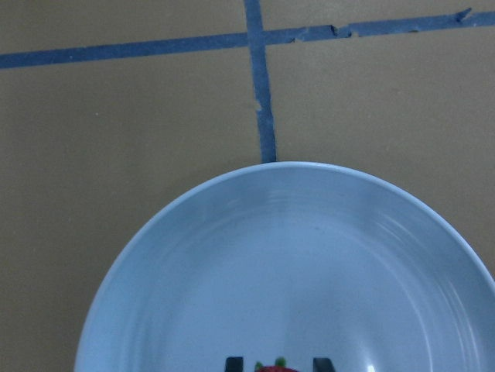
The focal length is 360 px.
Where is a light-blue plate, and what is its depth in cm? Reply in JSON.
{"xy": [299, 261], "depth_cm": 19.3}
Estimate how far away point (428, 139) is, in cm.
20.8
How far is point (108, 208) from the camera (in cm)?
20.1
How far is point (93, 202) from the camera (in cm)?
20.2
